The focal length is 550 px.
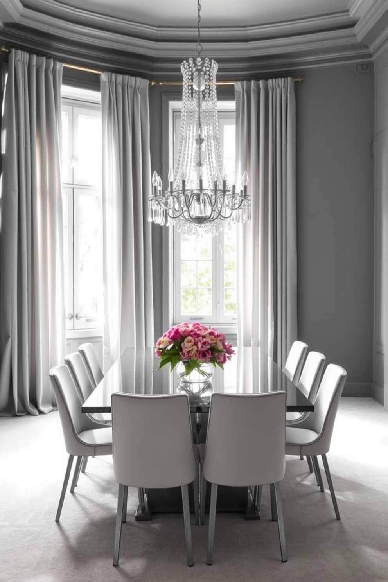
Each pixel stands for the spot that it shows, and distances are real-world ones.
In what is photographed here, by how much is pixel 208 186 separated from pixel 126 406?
2105 millimetres

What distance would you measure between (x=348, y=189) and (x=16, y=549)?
15.0 feet

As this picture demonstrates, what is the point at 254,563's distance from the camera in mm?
2428

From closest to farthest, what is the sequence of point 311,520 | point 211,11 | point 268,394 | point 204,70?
1. point 268,394
2. point 311,520
3. point 204,70
4. point 211,11

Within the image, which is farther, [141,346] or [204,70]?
[141,346]

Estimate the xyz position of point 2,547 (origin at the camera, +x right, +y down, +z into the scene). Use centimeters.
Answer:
(-90, 121, 258)

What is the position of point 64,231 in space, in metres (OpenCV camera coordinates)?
(-1.34, -0.61, 5.65)

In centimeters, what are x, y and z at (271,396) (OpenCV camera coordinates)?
(33, 45, 232)

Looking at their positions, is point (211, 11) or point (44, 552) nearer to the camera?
point (44, 552)

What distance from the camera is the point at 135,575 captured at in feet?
7.61

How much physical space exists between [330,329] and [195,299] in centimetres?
150

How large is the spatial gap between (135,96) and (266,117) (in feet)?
4.49

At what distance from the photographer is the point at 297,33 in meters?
5.39

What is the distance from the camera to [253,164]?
5672 mm

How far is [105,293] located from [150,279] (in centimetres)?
49

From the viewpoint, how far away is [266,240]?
5.70 m

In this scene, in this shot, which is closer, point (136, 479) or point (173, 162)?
point (136, 479)

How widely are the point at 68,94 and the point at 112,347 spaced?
264cm

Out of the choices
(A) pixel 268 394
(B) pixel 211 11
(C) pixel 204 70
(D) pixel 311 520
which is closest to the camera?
(A) pixel 268 394

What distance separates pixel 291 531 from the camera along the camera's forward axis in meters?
2.73

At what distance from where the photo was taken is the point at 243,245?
18.8 ft

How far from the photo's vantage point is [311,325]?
5773 mm

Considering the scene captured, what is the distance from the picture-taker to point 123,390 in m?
2.91
